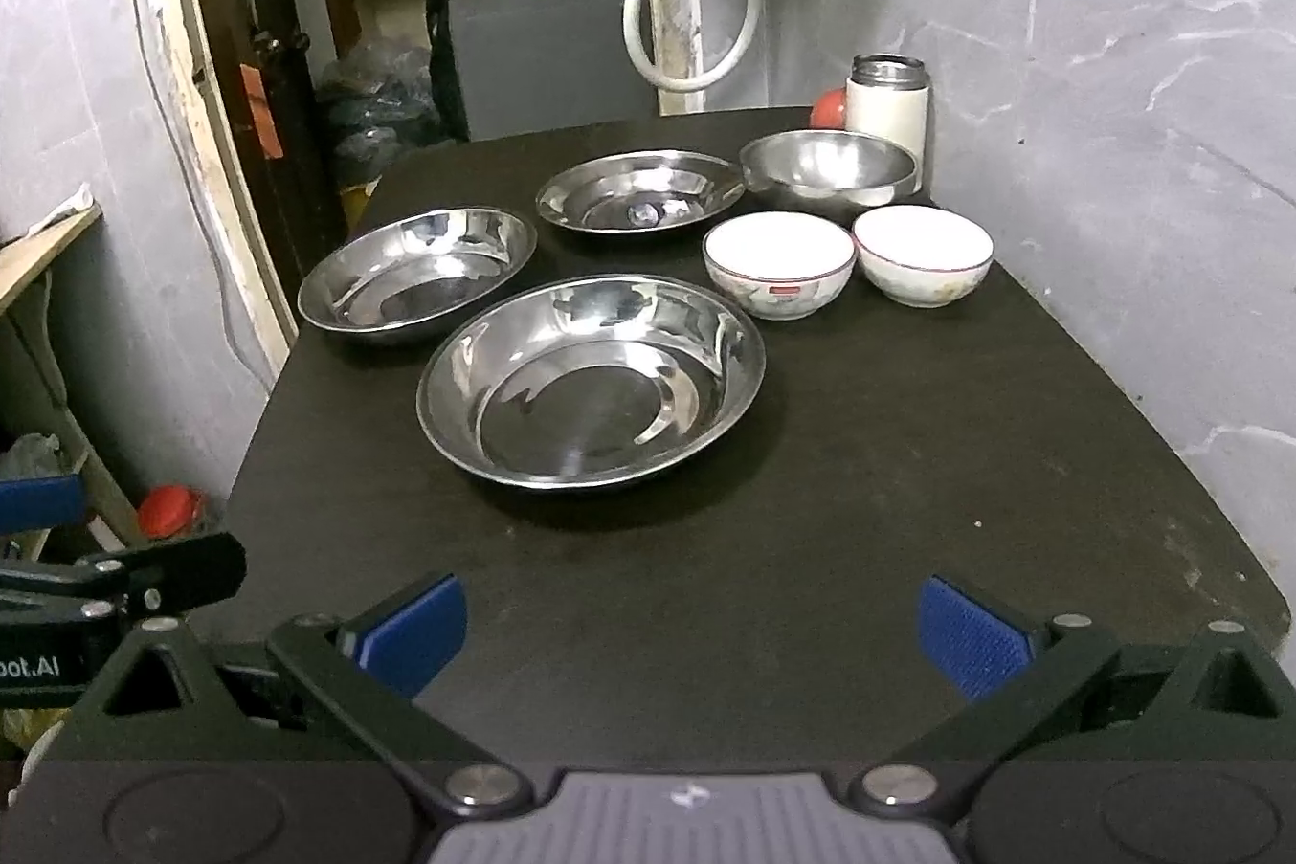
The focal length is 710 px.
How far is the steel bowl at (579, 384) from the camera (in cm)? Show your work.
True size ≈ 16.3 cm
Edge pixels: (417, 412), (764, 354)
Size in pixels = √((764 − 417)² + (412 − 354)²) = 352 px
Distance from the camera = focal length × true size ÷ size in pixels = 710 × 16.3 ÷ 352 = 32.9 cm
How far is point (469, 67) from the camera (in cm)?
118.2
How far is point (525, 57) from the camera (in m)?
1.189
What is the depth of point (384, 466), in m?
0.325
